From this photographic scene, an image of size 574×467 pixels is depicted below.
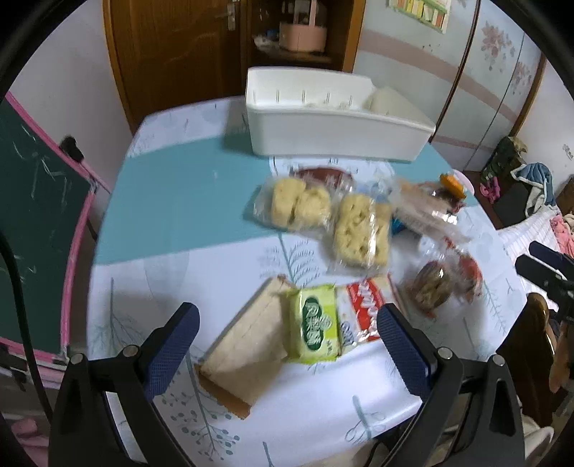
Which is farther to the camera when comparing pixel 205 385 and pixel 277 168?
pixel 277 168

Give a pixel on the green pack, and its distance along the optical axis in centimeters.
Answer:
(316, 325), 16.9 centimeters

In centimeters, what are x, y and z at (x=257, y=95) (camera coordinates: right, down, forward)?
(-6.2, -33.0, 41.0)

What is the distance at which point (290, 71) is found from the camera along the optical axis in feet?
1.221

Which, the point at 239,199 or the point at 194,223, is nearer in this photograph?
the point at 194,223

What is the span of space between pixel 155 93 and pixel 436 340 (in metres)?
1.750

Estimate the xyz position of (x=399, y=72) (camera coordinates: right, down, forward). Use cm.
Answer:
(56.2, -84.1, 72.5)

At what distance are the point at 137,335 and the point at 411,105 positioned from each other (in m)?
0.556

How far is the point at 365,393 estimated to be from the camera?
0.521 feet

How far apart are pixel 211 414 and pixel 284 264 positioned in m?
0.165

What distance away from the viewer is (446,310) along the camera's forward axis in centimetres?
20.2

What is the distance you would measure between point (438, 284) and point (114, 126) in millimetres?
1646

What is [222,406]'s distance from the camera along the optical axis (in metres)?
0.148

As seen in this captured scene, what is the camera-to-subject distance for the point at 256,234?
0.243m

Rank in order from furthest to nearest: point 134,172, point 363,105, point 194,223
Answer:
point 363,105
point 134,172
point 194,223

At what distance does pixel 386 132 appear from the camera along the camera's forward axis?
281 mm

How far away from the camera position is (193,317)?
101 millimetres

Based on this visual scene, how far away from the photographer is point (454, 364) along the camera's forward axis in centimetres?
5.4
